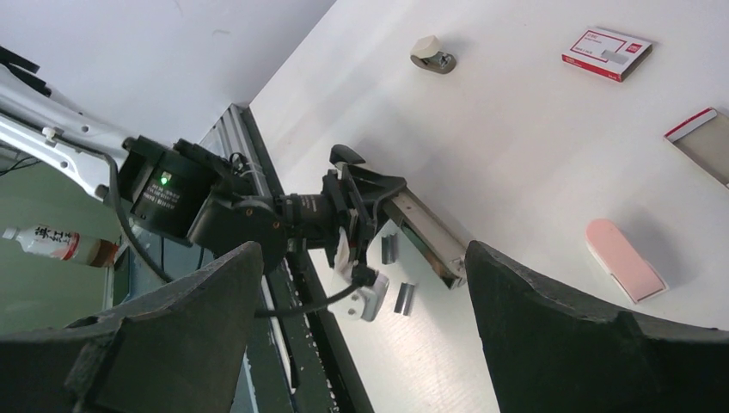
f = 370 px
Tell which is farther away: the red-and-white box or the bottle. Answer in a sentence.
Out of the red-and-white box and the bottle, the one further from the camera is the bottle.
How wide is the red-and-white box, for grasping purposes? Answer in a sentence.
The width of the red-and-white box is 0.065 meters.
